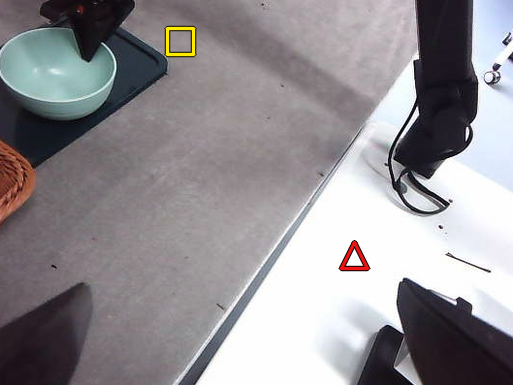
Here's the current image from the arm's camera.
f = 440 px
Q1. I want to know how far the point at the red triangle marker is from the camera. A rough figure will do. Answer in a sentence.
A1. The point at the red triangle marker appears at a camera distance of 19 inches.

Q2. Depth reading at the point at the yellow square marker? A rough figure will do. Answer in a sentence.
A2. The distance between the lens and the point at the yellow square marker is 25 inches.

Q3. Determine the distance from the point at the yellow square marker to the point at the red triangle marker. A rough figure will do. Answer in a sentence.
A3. Going straight from the point at the yellow square marker to the point at the red triangle marker covers 15 inches.

